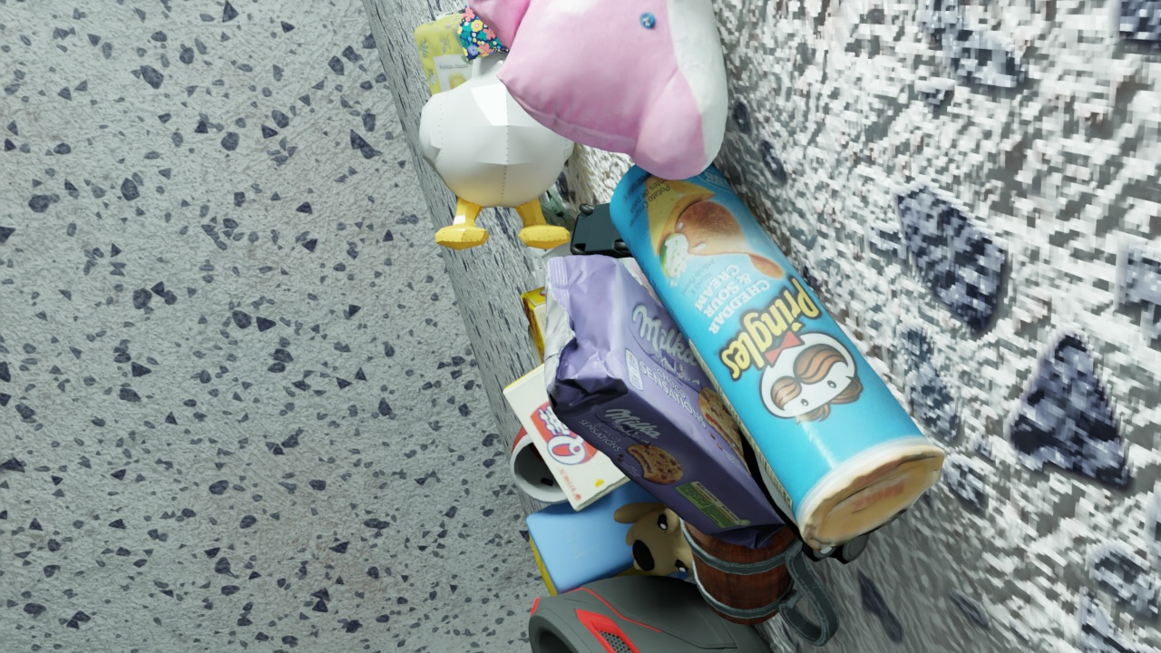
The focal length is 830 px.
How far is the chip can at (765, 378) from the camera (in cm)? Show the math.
Opposite edges: (621, 178), (893, 520)
Real size across the line of sight: about 22.9 cm
Size in pixels = sqrt((893 - 621)^2 + (520 - 178)^2) = 437 px
Depth = focal length * real size / size in pixels = 830 * 22.9 / 437 = 43.5 cm
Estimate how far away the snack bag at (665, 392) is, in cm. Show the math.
Opposite edges: (565, 255), (735, 544)
Real size across the line of sight: about 19.7 cm
Size in pixels = sqrt((735 - 565)^2 + (544 - 255)^2) = 335 px
Depth = focal length * real size / size in pixels = 830 * 19.7 / 335 = 48.8 cm
